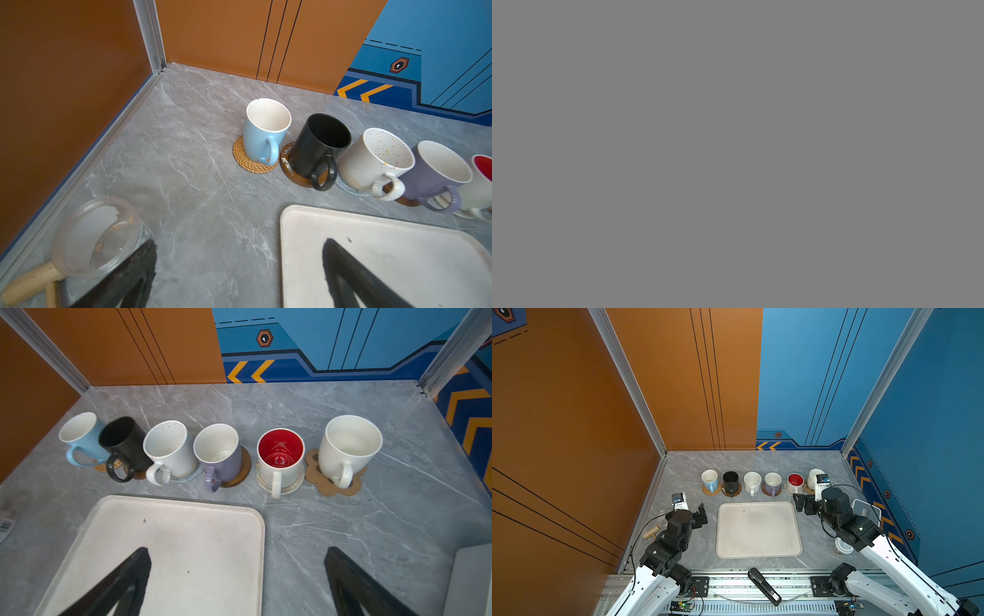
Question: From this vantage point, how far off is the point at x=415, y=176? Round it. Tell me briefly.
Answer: 32 centimetres from the camera.

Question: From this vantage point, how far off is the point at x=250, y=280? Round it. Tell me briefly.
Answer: 25 centimetres from the camera.

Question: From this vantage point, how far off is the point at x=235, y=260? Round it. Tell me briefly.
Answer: 27 centimetres from the camera.

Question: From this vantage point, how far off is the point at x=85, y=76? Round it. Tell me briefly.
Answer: 35 centimetres from the camera.

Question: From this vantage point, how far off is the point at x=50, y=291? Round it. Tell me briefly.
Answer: 21 centimetres from the camera.

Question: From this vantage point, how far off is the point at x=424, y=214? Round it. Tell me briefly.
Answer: 36 centimetres from the camera.

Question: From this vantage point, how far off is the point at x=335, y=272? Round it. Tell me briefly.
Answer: Somewhere near 8 centimetres.

